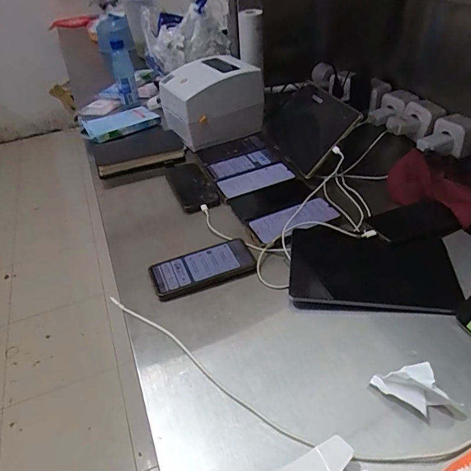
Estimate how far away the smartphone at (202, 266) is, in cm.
69.2
